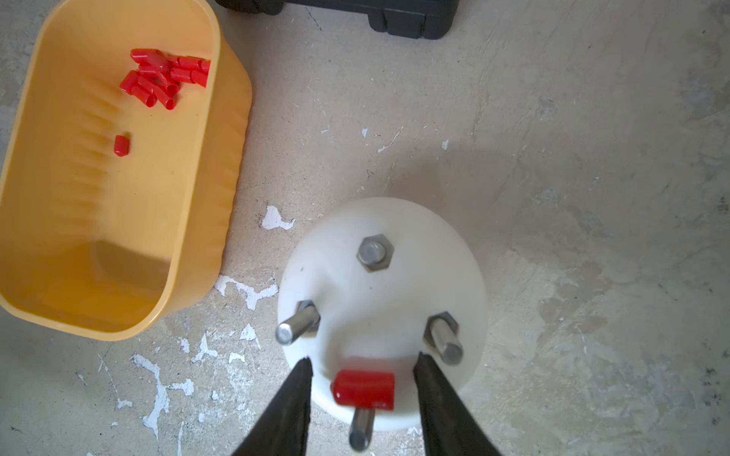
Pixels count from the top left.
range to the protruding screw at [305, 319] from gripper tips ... 29 millimetres.
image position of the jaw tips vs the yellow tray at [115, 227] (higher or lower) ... Lower.
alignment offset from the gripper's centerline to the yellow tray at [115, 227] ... Left by 247 millimetres, down by 25 millimetres.
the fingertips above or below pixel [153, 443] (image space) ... Above.
